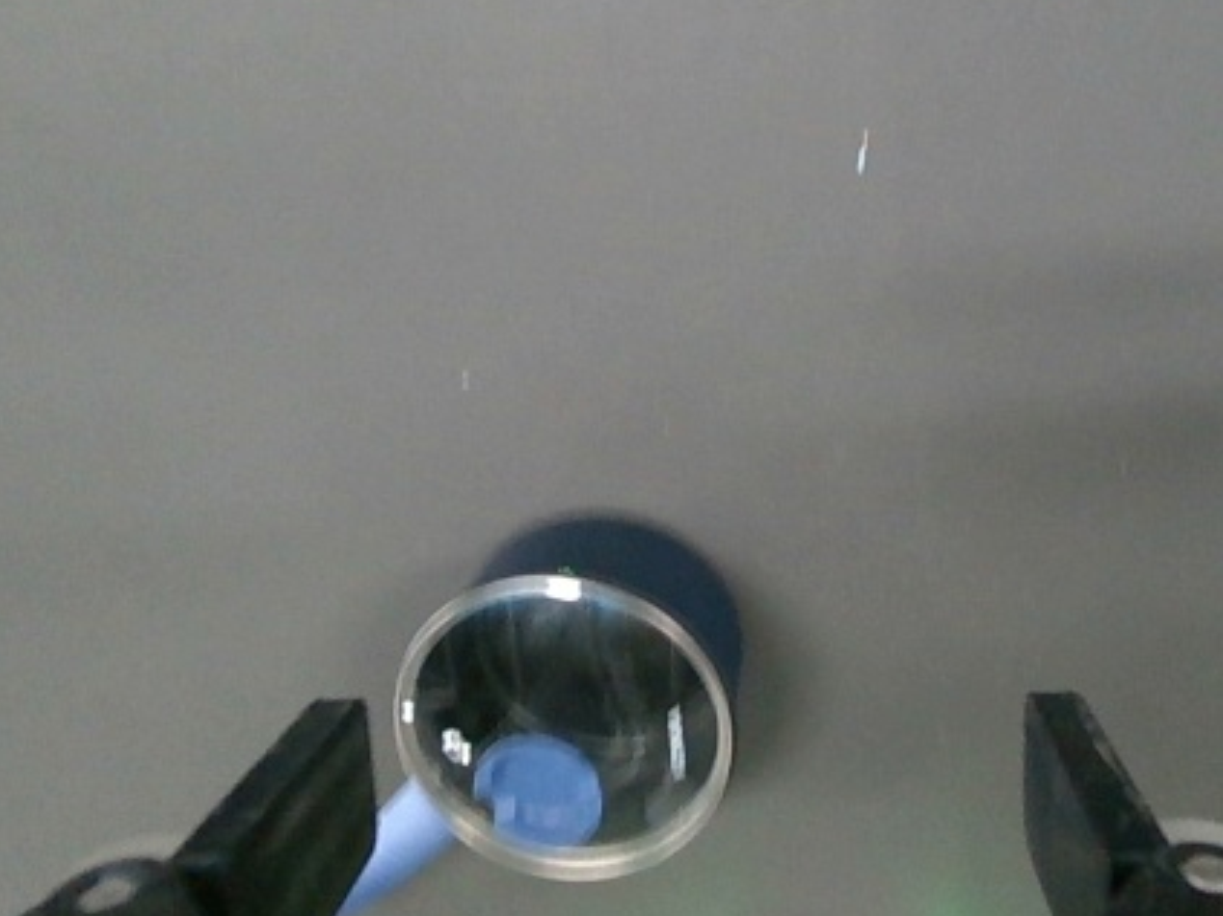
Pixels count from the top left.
The true width of the blue pot @ (568, 723) is 16.9 centimetres.
The camera's distance to the blue pot @ (568, 723) comes out to 54.8 centimetres.
